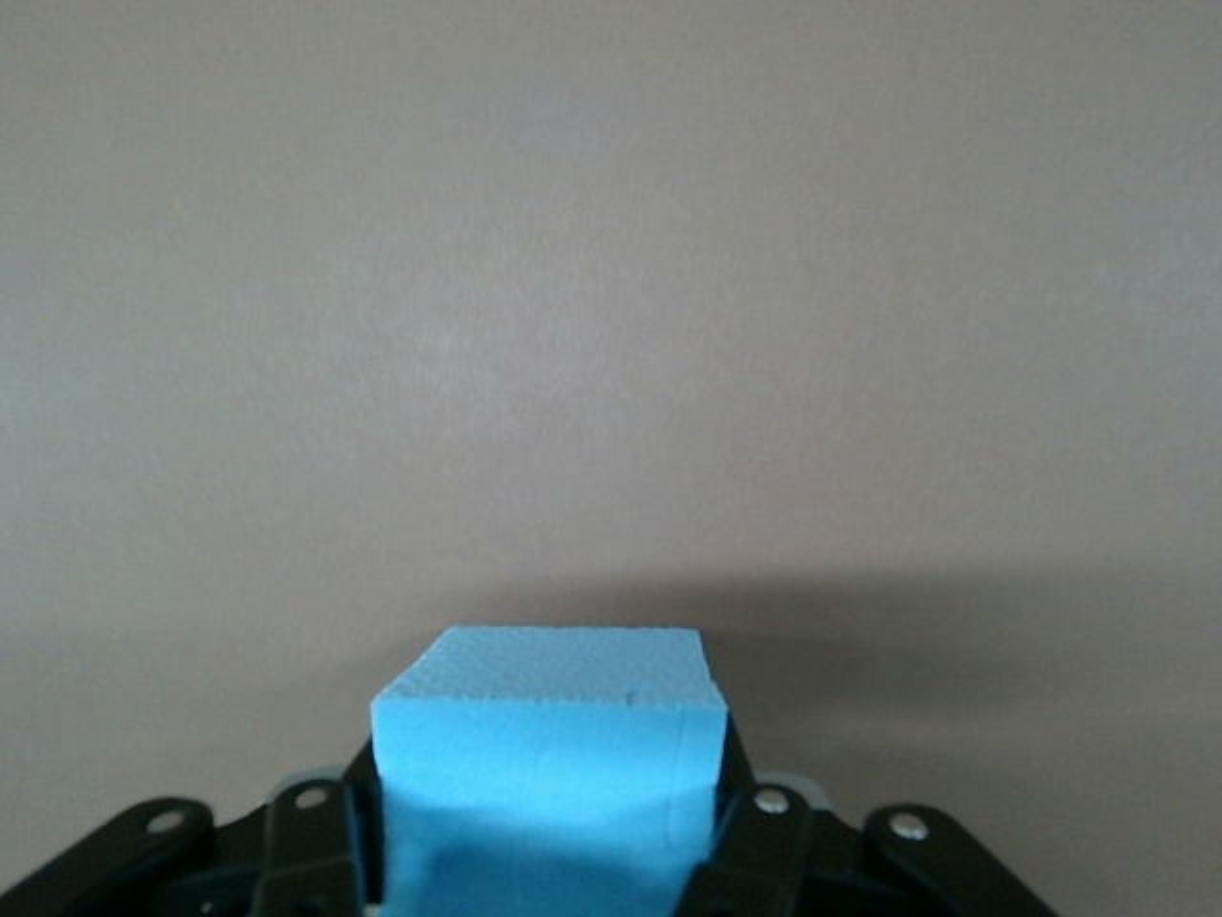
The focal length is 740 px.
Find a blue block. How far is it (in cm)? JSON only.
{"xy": [548, 755], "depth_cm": 11.8}
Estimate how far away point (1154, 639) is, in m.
0.173
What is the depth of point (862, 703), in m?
0.176
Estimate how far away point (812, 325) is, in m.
0.179
